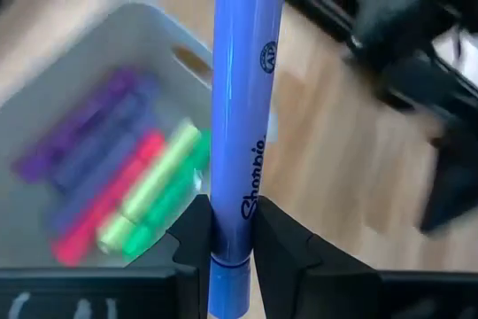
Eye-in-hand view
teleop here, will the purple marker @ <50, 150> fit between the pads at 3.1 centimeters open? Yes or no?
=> yes
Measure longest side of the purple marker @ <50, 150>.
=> 11.7 centimeters
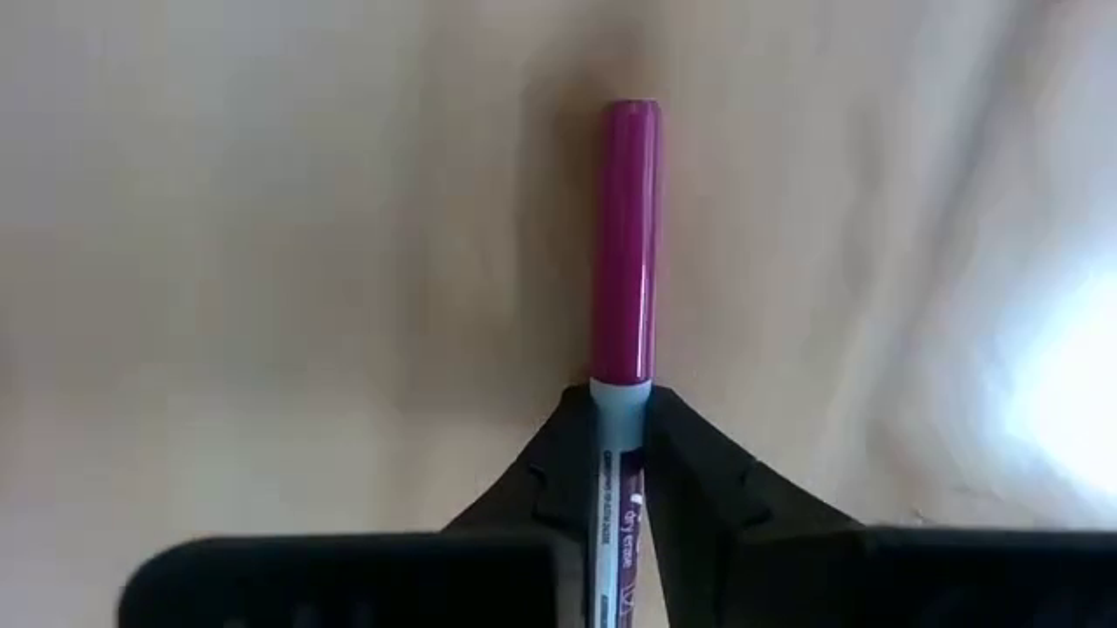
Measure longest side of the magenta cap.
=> 4.5 centimeters
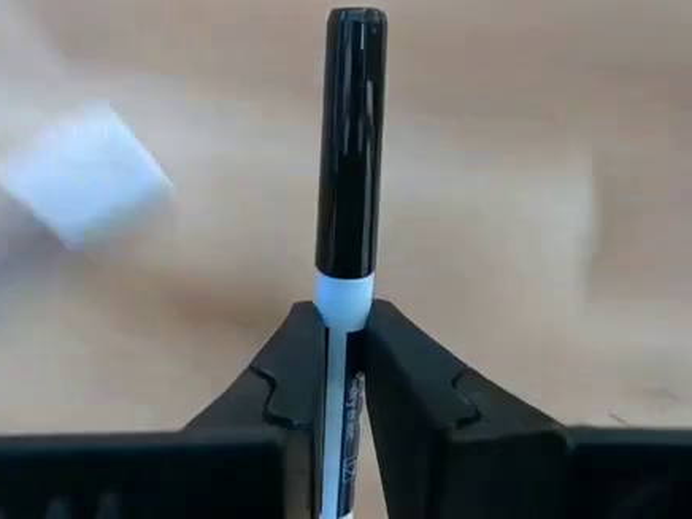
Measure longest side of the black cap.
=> 4.5 centimeters
